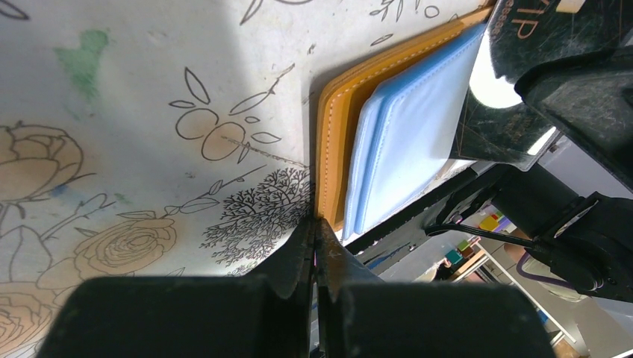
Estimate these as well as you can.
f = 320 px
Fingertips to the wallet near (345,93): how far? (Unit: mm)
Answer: 73 mm.
